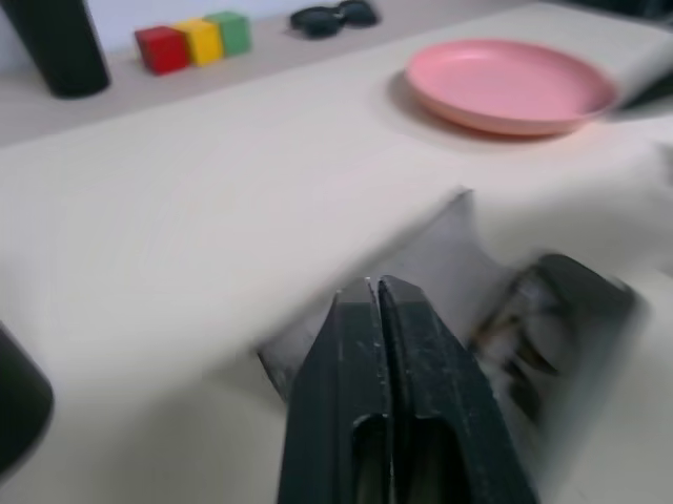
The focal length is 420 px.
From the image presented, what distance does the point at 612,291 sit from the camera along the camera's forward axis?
0.20m

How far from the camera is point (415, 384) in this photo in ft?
0.20

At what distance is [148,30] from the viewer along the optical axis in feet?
1.53

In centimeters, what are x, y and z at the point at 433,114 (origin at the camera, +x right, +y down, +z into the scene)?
(9.0, -13.0, 38.4)

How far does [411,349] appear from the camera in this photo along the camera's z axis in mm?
68

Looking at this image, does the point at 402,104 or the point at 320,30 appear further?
the point at 320,30

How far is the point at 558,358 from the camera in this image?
0.18m

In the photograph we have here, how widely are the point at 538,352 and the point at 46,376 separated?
0.752 ft

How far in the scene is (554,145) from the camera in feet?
1.13

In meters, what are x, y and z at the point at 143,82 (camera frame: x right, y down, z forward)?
(-0.216, -0.194, 0.460)

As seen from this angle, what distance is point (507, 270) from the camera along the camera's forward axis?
0.24m

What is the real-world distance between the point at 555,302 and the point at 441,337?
0.15m

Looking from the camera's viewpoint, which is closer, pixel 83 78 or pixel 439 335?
pixel 439 335

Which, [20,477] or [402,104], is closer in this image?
[20,477]

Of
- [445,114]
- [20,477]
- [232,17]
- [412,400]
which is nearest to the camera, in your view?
[412,400]

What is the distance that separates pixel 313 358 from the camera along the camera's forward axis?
6.9 cm

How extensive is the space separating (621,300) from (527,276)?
4.3 centimetres

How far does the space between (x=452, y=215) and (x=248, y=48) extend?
1.270 feet

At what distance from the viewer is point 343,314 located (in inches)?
3.02

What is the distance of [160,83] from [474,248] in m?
0.39

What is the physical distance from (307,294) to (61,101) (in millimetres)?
383

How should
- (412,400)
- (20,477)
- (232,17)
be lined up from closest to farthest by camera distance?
1. (412,400)
2. (20,477)
3. (232,17)

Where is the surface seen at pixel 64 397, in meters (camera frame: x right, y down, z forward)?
(-0.124, 0.065, 0.188)
